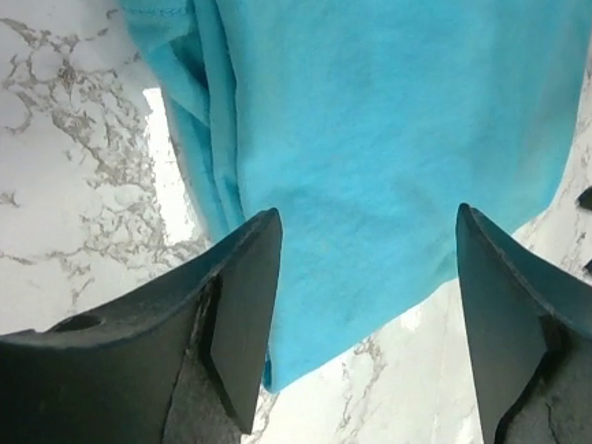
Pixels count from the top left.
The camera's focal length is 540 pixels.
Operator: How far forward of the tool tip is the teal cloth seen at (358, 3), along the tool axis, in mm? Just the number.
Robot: 76
